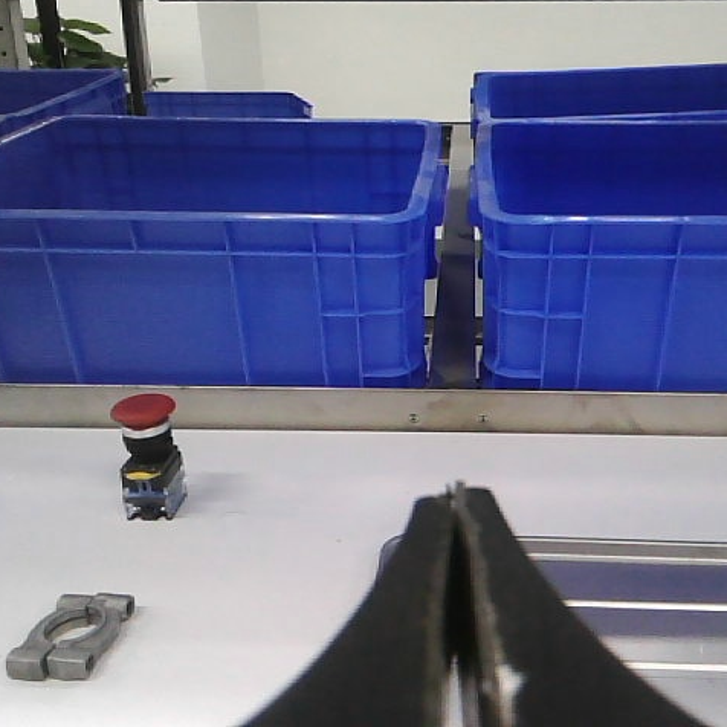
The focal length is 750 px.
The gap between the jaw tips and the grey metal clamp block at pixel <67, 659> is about 33 cm.
